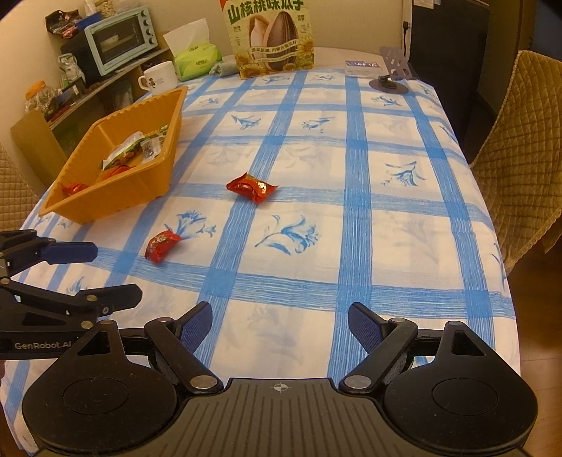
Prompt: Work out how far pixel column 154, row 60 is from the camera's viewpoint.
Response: 105.9cm.

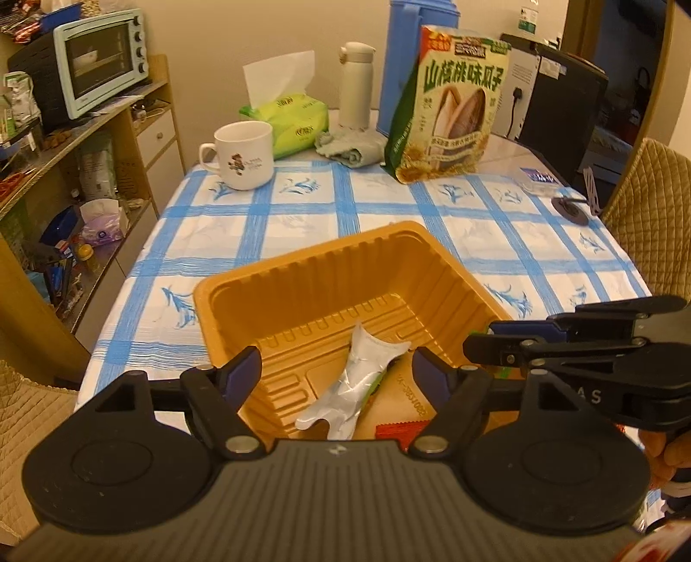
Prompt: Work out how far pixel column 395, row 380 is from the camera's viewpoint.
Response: 25.6cm.

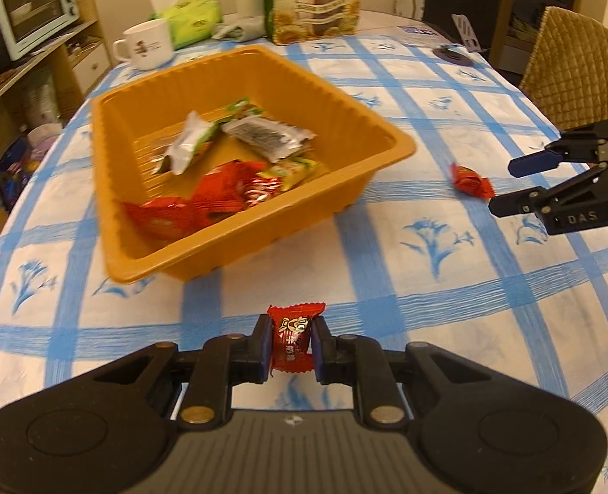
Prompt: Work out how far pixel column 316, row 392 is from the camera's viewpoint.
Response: 17.6cm.

